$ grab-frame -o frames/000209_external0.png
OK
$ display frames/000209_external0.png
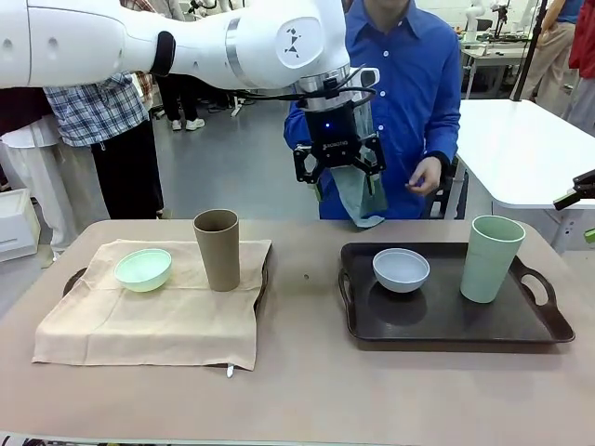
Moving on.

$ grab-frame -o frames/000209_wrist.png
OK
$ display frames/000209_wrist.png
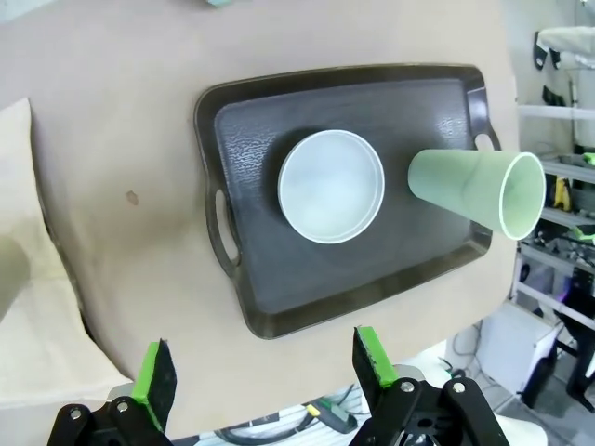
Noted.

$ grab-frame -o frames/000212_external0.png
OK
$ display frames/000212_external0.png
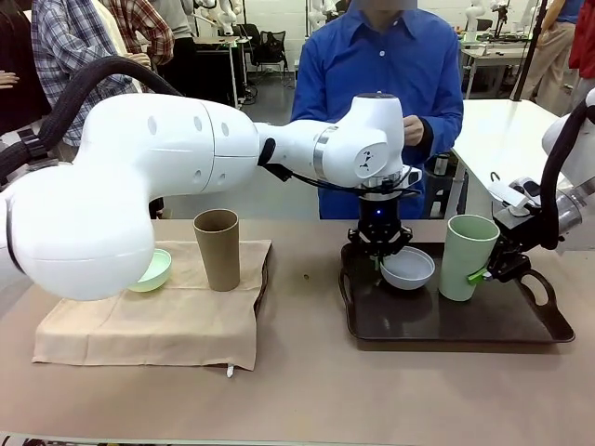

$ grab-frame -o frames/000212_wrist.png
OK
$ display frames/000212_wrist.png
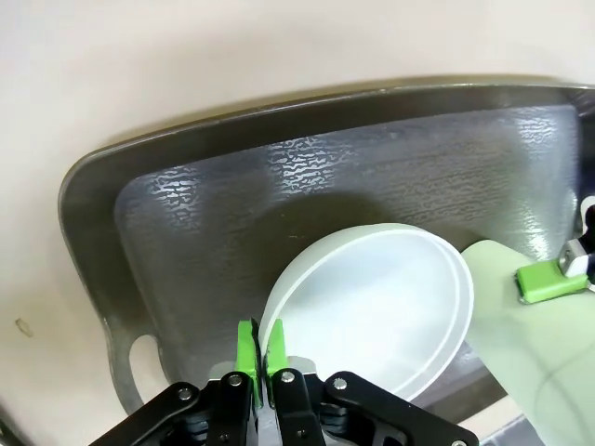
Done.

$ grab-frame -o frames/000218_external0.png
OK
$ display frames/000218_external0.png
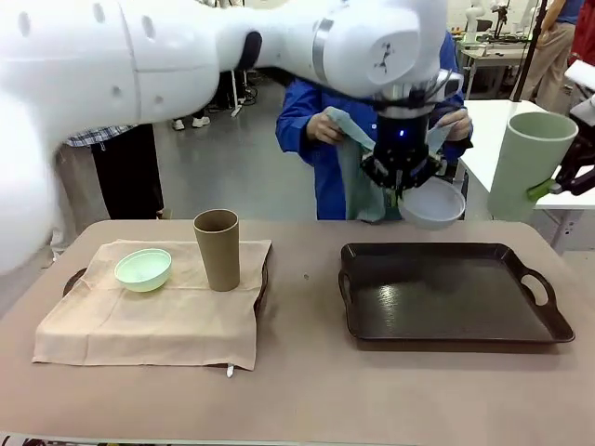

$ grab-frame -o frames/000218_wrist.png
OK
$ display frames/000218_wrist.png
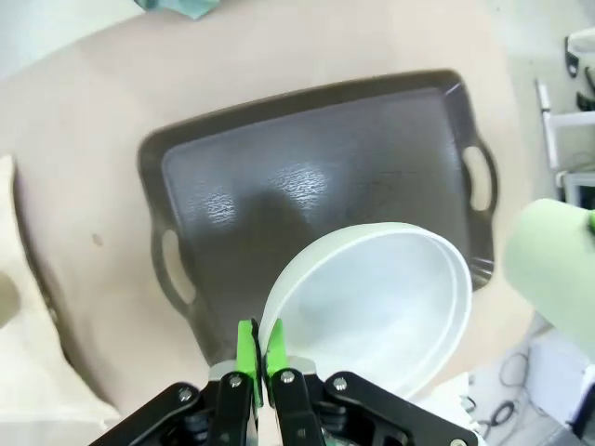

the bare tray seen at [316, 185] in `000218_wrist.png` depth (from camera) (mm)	369
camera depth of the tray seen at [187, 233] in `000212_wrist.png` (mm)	170
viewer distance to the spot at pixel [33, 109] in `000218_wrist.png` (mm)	305
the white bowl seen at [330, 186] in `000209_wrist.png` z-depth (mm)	375
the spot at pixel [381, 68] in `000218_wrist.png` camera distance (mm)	363
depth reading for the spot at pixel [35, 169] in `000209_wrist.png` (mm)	281
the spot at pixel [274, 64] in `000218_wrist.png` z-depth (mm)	344
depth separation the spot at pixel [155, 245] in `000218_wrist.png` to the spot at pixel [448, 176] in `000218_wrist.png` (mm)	65
